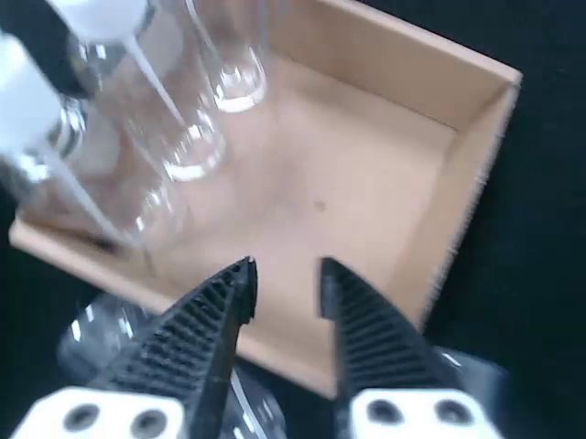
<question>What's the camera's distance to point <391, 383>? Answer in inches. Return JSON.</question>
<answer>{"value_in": 3.3}</answer>
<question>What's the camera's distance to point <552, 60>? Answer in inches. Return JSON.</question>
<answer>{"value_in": 9.7}</answer>
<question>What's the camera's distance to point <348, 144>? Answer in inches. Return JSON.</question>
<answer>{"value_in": 8.7}</answer>
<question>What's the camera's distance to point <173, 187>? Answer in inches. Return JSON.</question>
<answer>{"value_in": 8.7}</answer>
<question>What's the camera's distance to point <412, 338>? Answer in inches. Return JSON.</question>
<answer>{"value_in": 3.8}</answer>
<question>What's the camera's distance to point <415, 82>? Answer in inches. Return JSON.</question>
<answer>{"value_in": 8.1}</answer>
